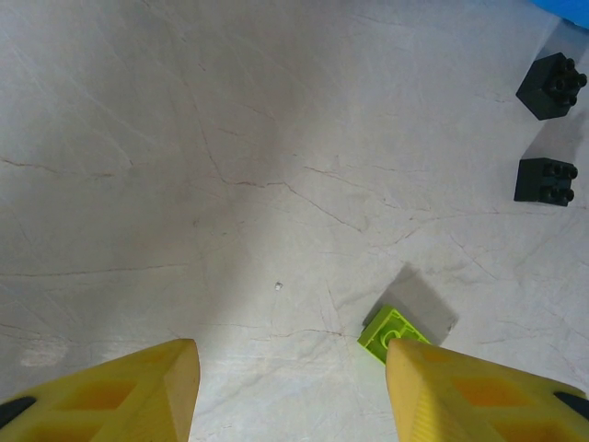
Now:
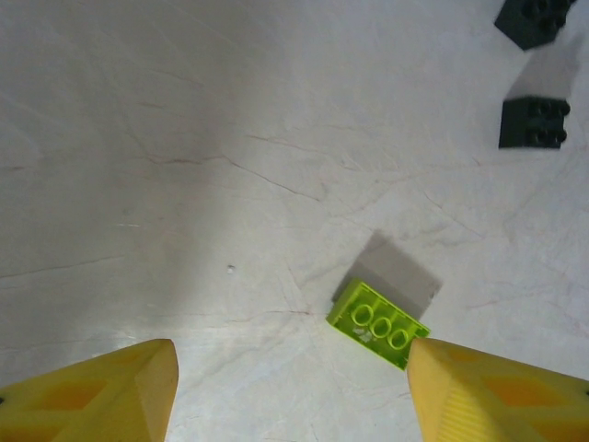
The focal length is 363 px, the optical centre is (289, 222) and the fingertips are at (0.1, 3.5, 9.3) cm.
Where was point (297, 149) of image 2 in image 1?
[347, 184]
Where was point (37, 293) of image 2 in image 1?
[105, 291]
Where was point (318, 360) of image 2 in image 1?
[345, 381]
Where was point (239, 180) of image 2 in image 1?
[295, 206]
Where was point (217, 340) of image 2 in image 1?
[258, 352]
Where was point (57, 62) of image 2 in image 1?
[157, 87]
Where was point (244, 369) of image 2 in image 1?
[278, 383]
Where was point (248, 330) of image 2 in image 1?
[287, 345]
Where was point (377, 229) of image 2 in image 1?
[408, 262]
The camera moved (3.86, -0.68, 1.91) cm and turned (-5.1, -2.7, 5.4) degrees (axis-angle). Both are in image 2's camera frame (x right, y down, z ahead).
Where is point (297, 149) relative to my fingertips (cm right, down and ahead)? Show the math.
In image 1: (347, 184)
Lens distortion: small
Without the rotation = (347, 184) rotated by (5.1, 2.7, -5.4) degrees = (360, 144)
Parallax in x = 360 - 297 = 63 px
Pixels from centre = 360 - 289 = 71 px
Depth = (focal length × move right - pixels from centre × move ahead) / parallax = (363 × 3.86 - 71 × 1.91) / 63 = (1401.18 - 135.61) / 63 = 1265.57 / 63 = 20.1 cm
Right of the camera = (x - centre x) × depth / focal length = (297 - 289) × 20.1 / 363 = 0.4 cm
Down from the camera = (y - centre y) × depth / focal length = (149 - 222) × 20.1 / 363 = -4.0 cm
From the fingertips = (right, down, depth) - fingertips = (0.4, -4.0, 20.1) - (0.1, 3.5, 9.3) = (0.3, -7.5, 10.8) cm
Would closing now pinch that exact spot? no
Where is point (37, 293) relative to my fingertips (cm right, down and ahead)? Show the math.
In image 1: (105, 291)
Lens distortion: small
Without the rotation = (105, 291) rotated by (5.1, 2.7, -5.4) degrees = (134, 272)
Parallax in x = 134 - 37 = 97 px
Pixels from centre = 134 - 289 = -155 px
Depth = (focal length × move right - pixels from centre × move ahead) / parallax = (363 × 3.86 - (-155) × 1.91) / 97 = (1401.18 - (-296.05)) / 97 = 1697.23 / 97 = 17.5 cm
Right of the camera ≈ -12.3 cm
Down from the camera ≈ 3.5 cm
From the fingertips = (right, down, depth) - fingertips = (-12.3, 3.5, 17.5) - (0.1, 3.5, 9.3) = (-12.4, 0.0, 8.2) cm
Would closing now pinch that exact spot? no
